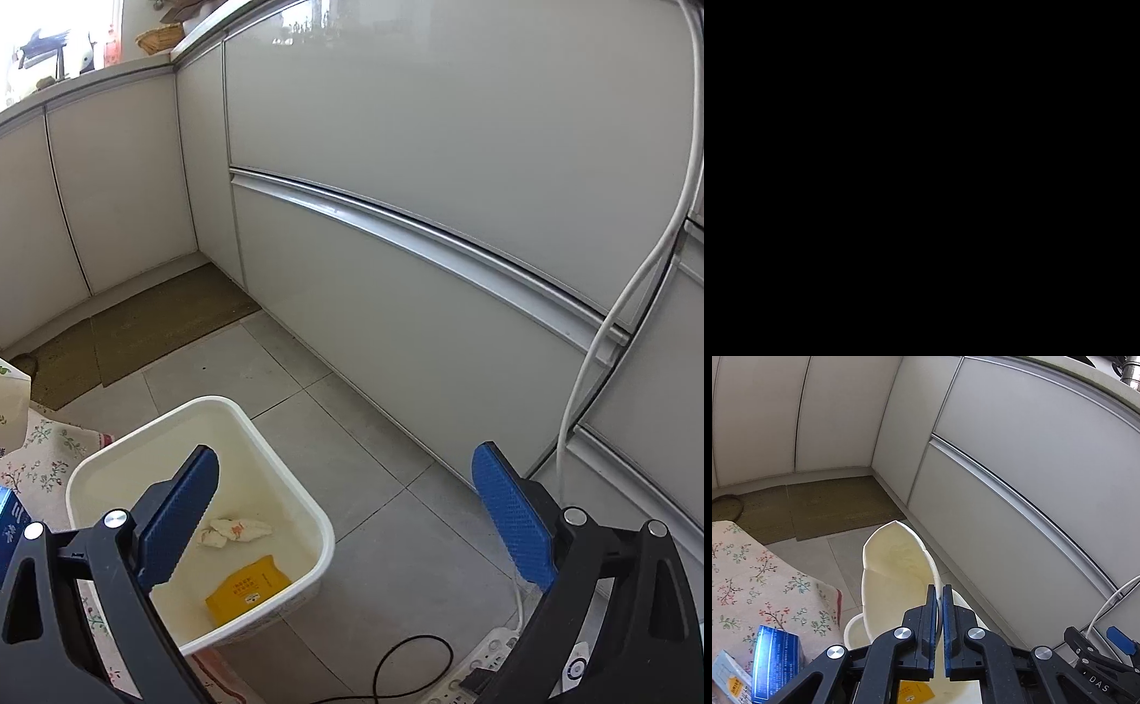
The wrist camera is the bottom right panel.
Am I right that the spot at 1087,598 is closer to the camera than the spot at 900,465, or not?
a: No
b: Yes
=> b
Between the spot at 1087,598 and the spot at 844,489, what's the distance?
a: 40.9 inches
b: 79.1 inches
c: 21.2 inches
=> a
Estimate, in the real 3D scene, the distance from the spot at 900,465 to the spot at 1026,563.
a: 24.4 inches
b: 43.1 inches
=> a
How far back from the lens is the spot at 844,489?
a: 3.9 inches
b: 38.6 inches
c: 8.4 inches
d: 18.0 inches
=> b
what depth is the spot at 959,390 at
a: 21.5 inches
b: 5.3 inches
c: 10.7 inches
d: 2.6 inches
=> a
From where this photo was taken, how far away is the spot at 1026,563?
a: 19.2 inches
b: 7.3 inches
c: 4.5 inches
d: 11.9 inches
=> a
